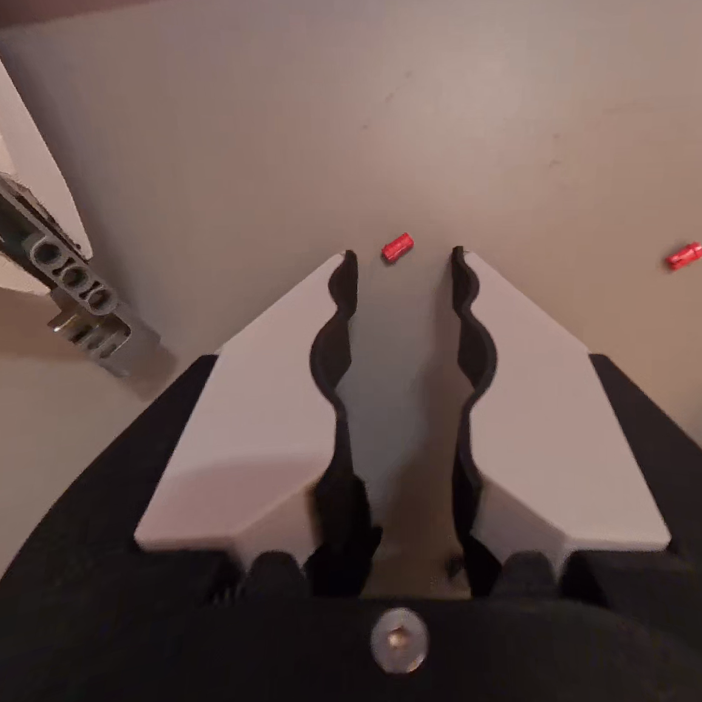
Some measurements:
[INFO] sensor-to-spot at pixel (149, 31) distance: 16 centimeters.
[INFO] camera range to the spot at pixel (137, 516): 7 centimeters.
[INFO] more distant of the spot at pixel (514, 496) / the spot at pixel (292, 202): The spot at pixel (292, 202).
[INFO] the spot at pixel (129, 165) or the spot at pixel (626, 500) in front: The spot at pixel (626, 500).
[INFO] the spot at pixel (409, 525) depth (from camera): 16 centimeters.
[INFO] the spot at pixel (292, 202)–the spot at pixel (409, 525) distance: 11 centimeters.
